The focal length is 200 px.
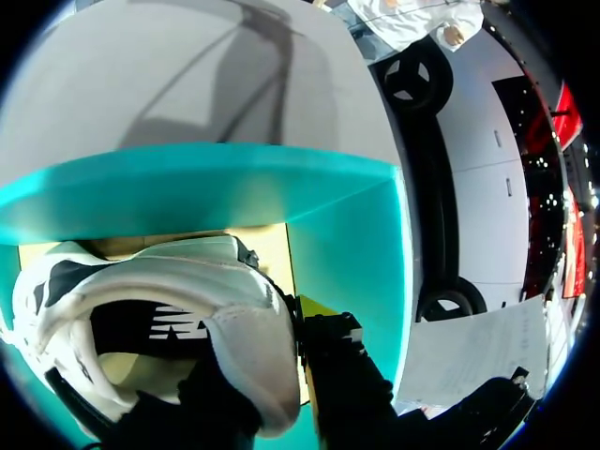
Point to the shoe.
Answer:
[188,300]

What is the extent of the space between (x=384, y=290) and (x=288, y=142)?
195mm

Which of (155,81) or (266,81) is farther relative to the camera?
(266,81)

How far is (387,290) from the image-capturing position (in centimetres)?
10.6

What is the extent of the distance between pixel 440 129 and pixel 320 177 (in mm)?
2128

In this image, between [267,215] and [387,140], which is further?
[387,140]

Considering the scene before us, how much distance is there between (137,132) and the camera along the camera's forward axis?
14.2 centimetres

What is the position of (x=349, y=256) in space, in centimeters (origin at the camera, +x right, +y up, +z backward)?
(3.9, -2.3, -13.5)

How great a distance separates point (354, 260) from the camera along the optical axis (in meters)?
0.130

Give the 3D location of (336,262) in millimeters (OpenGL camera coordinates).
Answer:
(33, -30, -148)

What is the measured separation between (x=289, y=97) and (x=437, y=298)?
236.2 cm

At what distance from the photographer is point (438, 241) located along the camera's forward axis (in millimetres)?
1636

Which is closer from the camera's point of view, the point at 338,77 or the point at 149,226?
the point at 149,226

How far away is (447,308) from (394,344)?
91.07 inches

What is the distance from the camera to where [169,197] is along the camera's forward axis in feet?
0.222

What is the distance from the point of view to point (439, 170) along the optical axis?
1.514 metres

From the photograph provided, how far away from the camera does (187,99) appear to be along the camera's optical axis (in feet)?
0.554

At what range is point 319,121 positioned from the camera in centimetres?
25.5
